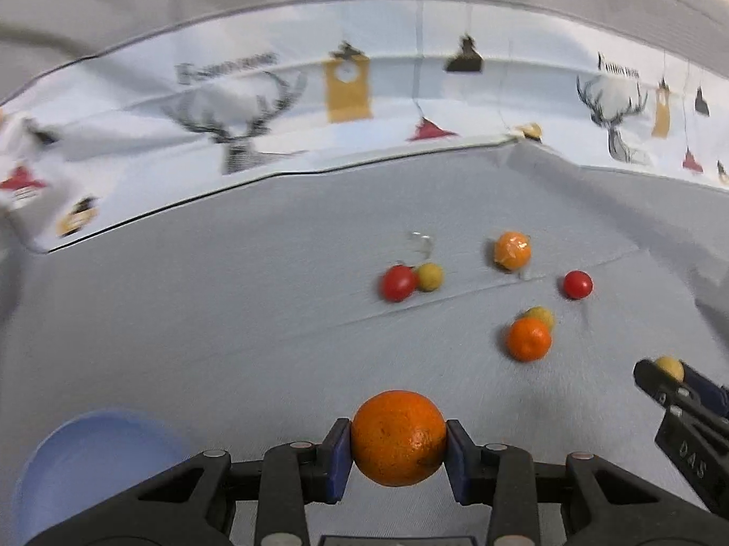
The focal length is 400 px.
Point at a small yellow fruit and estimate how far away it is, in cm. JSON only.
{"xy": [431, 275], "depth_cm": 35.2}
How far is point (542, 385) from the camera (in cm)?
32.3
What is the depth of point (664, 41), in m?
0.473
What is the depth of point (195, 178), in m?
0.413
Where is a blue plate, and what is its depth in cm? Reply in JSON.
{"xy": [99, 454], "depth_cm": 22.6}
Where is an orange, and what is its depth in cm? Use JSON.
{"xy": [398, 437], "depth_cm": 12.7}
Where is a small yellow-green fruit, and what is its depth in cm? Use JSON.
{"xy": [670, 364], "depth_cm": 21.3}
